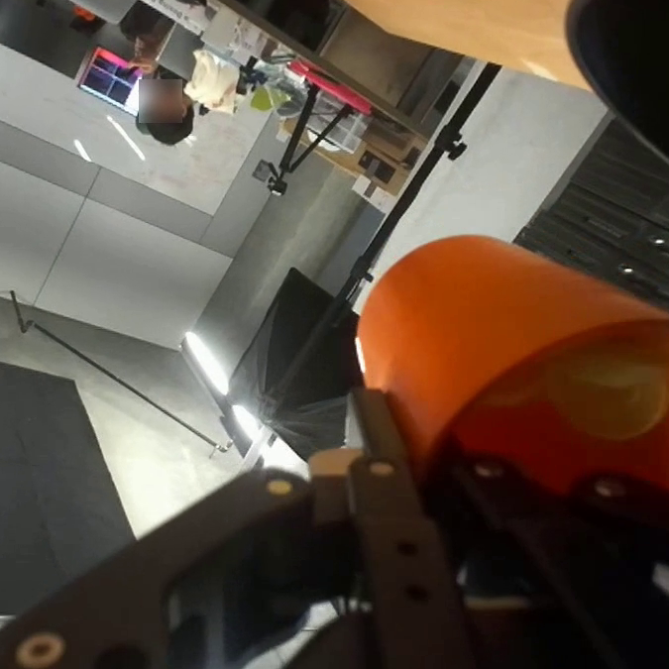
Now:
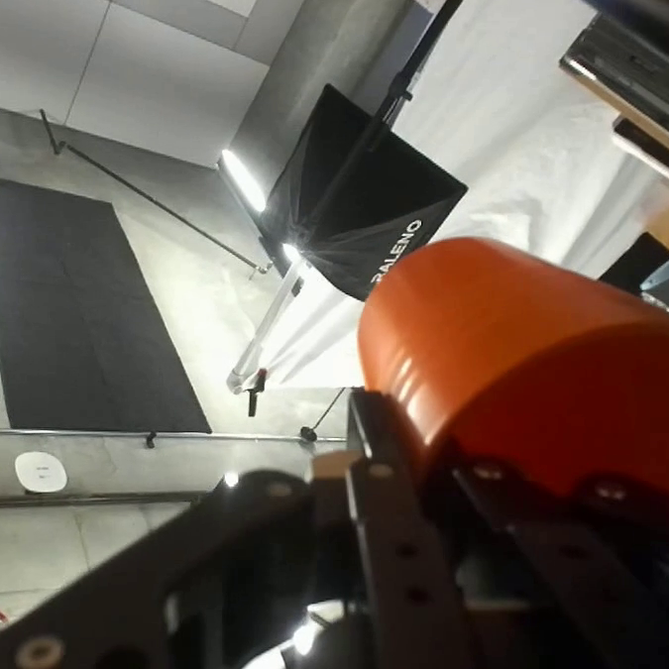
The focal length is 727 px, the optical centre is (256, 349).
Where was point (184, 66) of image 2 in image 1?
[153, 256]
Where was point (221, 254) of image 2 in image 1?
[182, 432]
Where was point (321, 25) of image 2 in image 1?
[281, 224]
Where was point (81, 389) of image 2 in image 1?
[29, 570]
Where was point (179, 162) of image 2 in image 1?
[143, 342]
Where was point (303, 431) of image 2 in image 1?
hidden
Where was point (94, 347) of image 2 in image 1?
[46, 525]
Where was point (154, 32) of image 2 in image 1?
[125, 224]
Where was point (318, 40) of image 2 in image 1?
[279, 236]
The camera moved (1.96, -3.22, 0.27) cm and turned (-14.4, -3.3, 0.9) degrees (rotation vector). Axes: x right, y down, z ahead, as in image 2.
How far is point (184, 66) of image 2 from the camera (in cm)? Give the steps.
Match in image 1: (153, 256)
Lens distortion: small
With the camera's turn undone = (153, 256) rotated by (14.4, 3.3, -0.9) degrees = (187, 63)
Disparity in x = 187 - 184 = 3 px, too small to triangulate
Depth ≈ 542.6 cm
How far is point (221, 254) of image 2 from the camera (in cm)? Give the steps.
Match in image 1: (182, 432)
Lens distortion: small
With the camera's turn undone = (182, 432) rotated by (14.4, 3.3, -0.9) degrees = (224, 249)
Disparity in y = 249 - 254 = -5 px, too small to triangulate
Depth ≈ 537.7 cm
